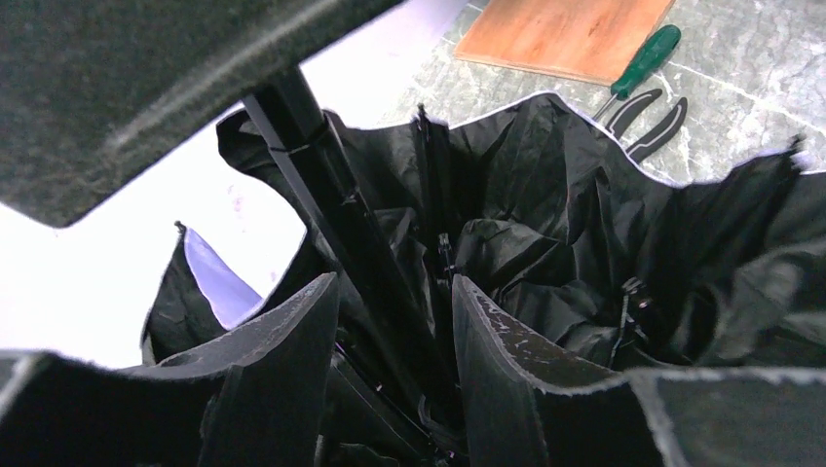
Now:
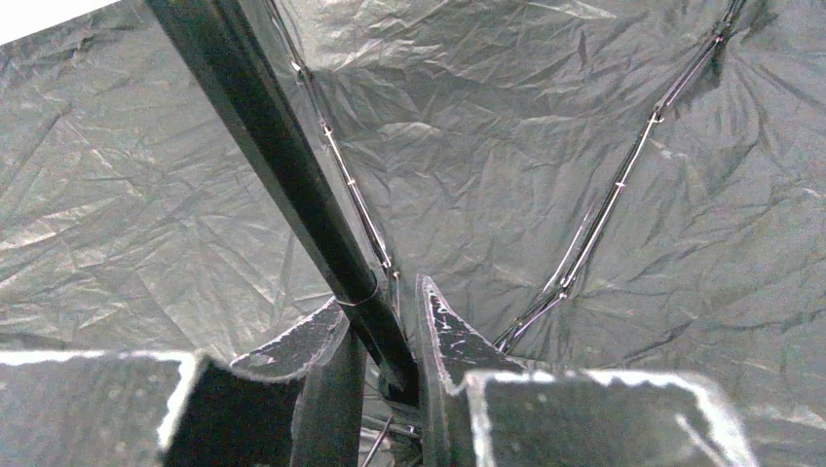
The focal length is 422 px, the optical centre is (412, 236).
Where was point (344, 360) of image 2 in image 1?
on the gripper
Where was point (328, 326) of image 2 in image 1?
on the gripper
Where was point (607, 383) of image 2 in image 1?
on the gripper
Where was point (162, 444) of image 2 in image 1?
on the gripper
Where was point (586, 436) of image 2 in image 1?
on the gripper
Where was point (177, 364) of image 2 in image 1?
on the gripper
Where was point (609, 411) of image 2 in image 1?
on the gripper
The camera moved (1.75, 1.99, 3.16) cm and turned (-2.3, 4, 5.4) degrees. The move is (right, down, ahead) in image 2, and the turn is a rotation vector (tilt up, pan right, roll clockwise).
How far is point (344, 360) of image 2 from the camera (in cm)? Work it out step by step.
Same point in image 1: it moves with the camera, so can't triangulate
Estimated depth ≈ 7.5 cm
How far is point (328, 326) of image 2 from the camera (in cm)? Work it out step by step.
Same point in image 1: it moves with the camera, so can't triangulate
Estimated depth ≈ 9.6 cm
